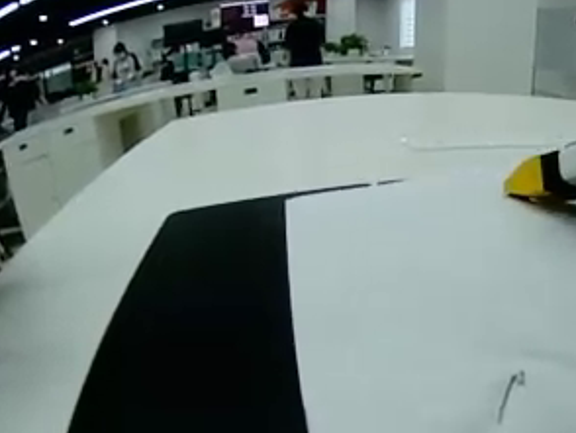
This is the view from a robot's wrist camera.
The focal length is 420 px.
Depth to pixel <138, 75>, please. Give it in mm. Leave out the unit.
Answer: 5454
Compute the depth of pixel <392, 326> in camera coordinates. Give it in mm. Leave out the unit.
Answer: 174
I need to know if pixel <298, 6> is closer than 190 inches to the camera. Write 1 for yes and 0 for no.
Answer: 0
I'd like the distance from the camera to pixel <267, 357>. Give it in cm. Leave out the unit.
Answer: 17
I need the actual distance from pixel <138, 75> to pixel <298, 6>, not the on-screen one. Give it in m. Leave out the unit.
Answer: 3.03
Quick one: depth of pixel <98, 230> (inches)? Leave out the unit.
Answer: 15
